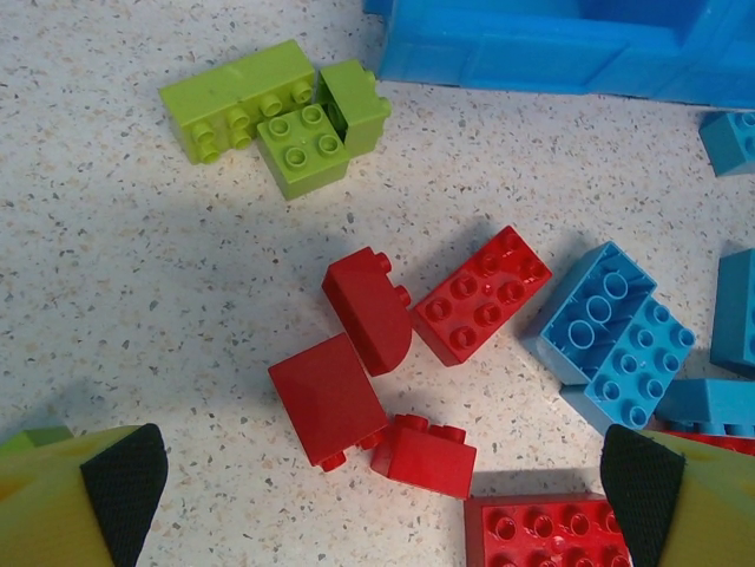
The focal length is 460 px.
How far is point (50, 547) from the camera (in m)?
0.063
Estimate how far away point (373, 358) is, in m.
0.183
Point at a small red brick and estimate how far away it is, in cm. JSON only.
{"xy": [425, 456], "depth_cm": 16.9}
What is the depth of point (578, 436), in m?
0.216
